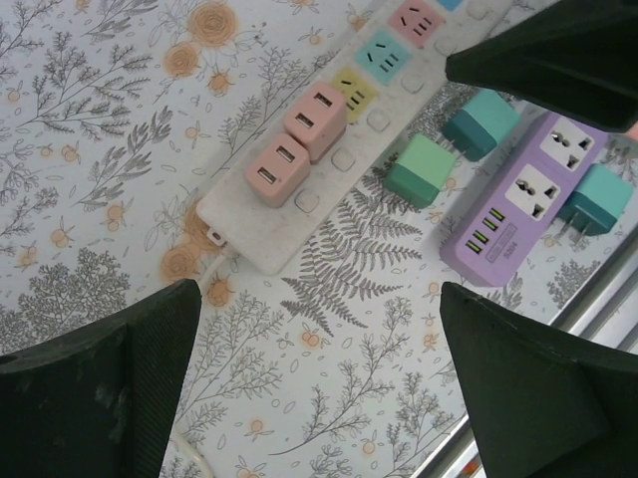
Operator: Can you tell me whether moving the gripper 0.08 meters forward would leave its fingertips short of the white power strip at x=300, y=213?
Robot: yes
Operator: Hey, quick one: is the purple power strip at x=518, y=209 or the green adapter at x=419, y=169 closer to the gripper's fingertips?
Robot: the green adapter
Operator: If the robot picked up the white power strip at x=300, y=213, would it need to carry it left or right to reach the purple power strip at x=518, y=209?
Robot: right
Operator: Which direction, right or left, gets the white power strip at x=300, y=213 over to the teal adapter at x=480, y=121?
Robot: right
